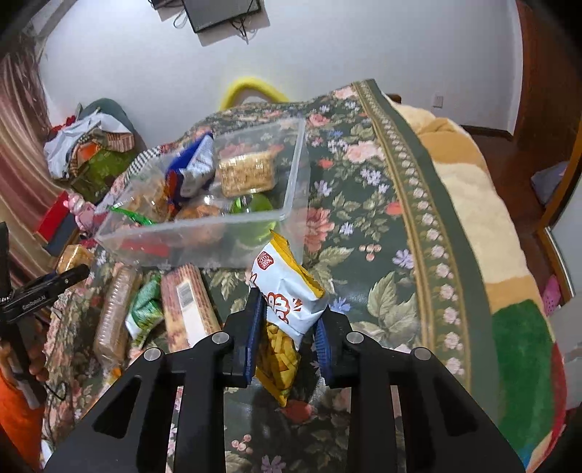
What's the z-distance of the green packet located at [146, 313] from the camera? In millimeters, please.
169 mm
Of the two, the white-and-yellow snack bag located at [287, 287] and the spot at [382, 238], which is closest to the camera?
the white-and-yellow snack bag located at [287, 287]
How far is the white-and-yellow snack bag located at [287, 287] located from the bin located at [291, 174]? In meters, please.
0.097 m
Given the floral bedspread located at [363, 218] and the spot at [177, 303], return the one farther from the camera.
the floral bedspread located at [363, 218]
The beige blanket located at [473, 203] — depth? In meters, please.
0.179 m
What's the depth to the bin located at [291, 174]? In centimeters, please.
16.4 cm
